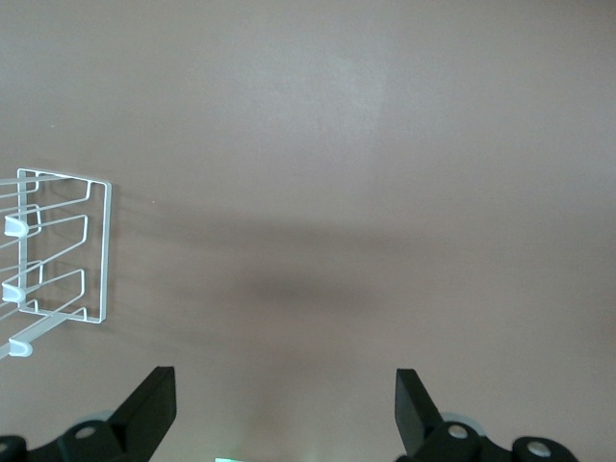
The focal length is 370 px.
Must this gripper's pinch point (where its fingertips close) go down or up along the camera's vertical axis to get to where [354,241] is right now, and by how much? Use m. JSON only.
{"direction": "up", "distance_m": 0.054}

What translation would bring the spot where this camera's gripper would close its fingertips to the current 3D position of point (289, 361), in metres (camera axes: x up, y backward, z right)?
(-0.130, -0.404, -0.023)

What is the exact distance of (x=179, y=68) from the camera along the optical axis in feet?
1.540

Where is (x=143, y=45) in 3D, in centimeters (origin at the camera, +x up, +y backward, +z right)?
(23.8, -46.4, -21.0)

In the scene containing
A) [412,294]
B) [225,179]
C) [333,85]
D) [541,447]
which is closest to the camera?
[541,447]

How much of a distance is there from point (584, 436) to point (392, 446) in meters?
0.302

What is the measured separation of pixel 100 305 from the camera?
0.549m

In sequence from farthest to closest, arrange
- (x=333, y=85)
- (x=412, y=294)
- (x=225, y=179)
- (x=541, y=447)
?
(x=412, y=294) → (x=225, y=179) → (x=333, y=85) → (x=541, y=447)

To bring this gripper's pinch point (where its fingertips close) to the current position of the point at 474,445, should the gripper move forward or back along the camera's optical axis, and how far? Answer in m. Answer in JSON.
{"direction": "back", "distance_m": 0.065}

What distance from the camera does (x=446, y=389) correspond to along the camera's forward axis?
57.1cm

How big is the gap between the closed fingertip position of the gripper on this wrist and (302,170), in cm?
36.4

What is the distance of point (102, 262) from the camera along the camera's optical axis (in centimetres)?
53.2

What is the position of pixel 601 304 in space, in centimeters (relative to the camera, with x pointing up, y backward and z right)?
(-10.0, -53.2, 41.8)

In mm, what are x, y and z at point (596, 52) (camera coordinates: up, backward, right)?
(223, -453, 349)

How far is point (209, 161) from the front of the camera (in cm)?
49.6

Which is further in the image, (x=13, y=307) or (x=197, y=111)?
(x=13, y=307)

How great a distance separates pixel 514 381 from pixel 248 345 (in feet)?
1.342

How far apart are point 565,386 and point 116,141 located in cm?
74.2

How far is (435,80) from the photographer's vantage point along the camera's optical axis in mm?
465

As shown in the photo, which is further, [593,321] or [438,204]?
[593,321]

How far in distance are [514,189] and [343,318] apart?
0.966ft

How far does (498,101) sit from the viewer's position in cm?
46.9

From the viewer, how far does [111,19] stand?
45.8cm

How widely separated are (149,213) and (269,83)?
0.240m

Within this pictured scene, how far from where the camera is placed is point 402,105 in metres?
0.473

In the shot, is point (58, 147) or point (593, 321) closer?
point (58, 147)

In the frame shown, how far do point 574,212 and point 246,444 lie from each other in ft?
1.984
